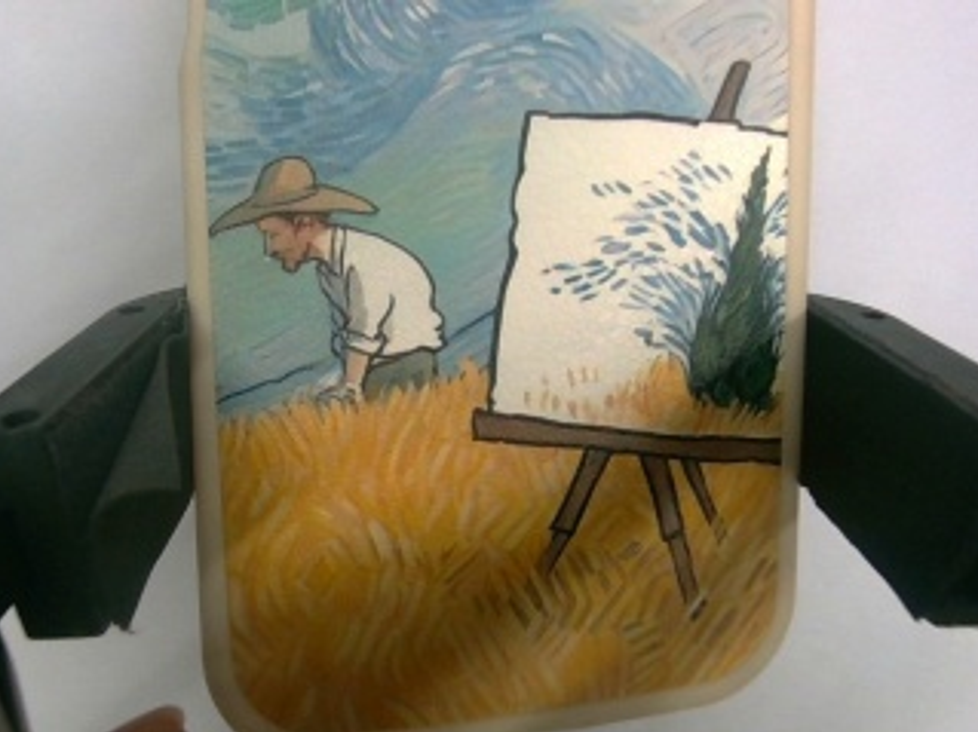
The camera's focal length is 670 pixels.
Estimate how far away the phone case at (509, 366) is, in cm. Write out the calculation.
Actual span ~ 7.3 cm
Endpoints: (194, 366), (798, 366)
Span in the image = 798 - 194 = 604 px
Distance from the camera = focal length * actual span / span in the image = 670 * 7.3 / 604 = 8.1 cm
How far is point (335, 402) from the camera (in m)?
0.074
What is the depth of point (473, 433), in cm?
7.7
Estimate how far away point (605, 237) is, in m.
0.079
